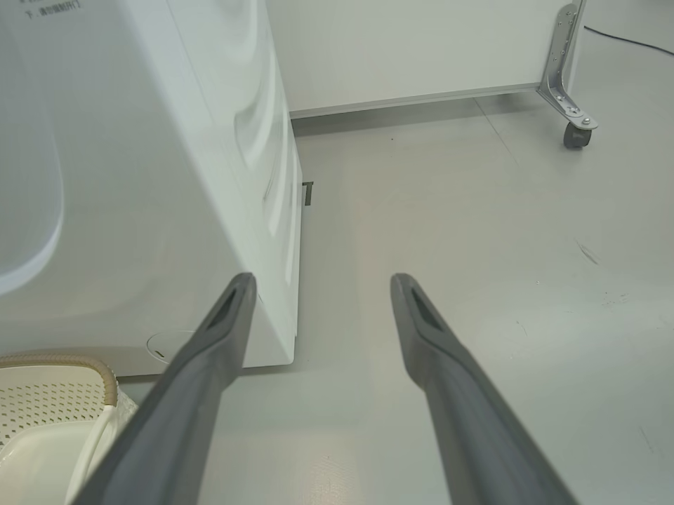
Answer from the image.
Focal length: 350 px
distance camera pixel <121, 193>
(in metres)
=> 0.229 meters
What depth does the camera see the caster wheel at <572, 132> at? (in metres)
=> 0.716 meters
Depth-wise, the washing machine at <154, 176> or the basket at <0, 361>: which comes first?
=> the washing machine
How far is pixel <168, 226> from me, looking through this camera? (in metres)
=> 0.253 meters
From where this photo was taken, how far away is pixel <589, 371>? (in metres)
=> 0.417 meters
